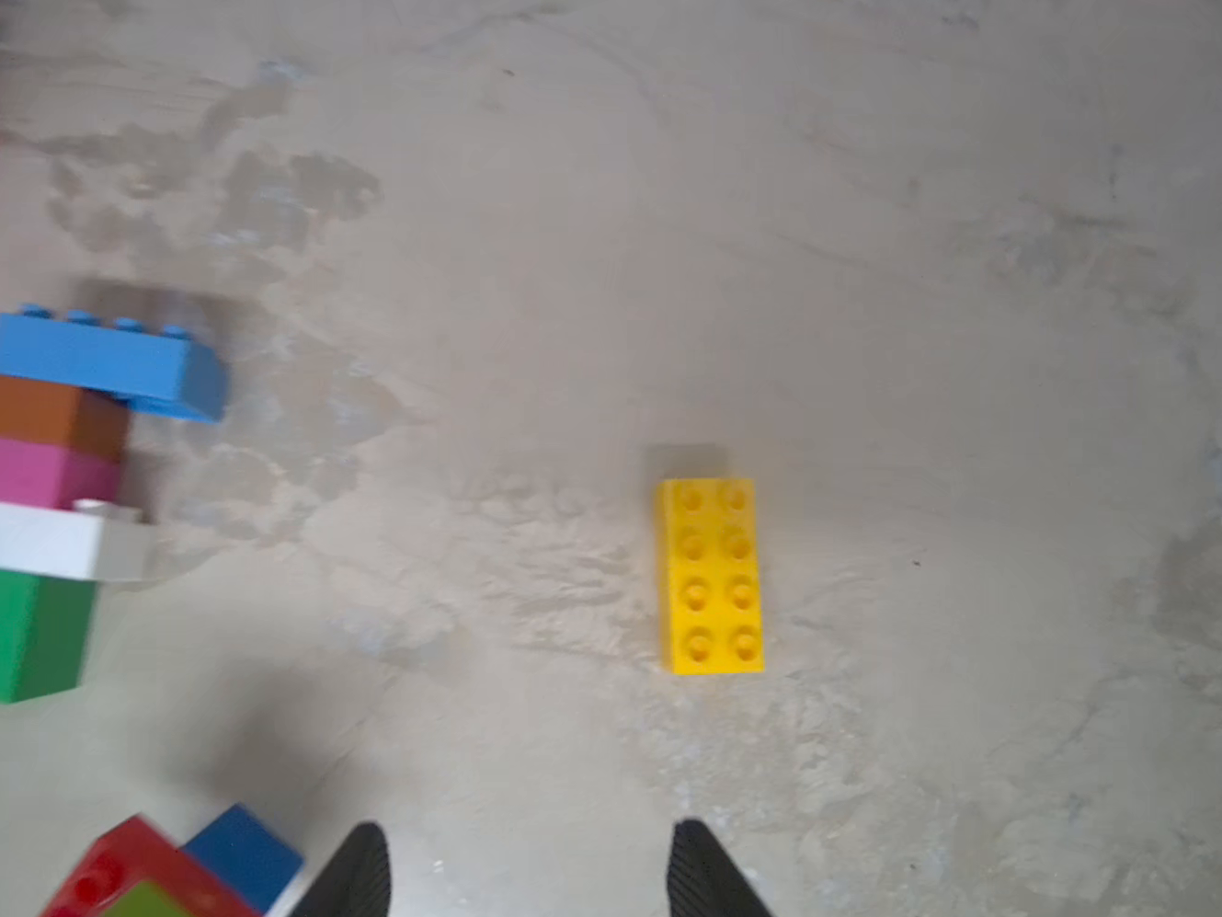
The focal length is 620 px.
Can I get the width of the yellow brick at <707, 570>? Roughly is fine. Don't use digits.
thirty-five millimetres
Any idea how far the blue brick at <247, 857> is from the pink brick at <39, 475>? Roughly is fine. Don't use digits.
one hundred thirty-six millimetres
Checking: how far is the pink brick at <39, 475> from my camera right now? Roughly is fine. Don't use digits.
two hundred three millimetres
